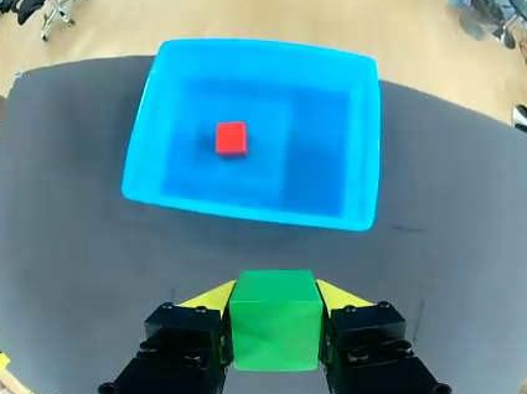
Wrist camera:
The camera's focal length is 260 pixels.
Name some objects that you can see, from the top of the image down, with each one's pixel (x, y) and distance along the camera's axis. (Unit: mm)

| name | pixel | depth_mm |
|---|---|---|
| blue plastic bin | [311, 115] | 291 |
| red cube | [231, 140] | 254 |

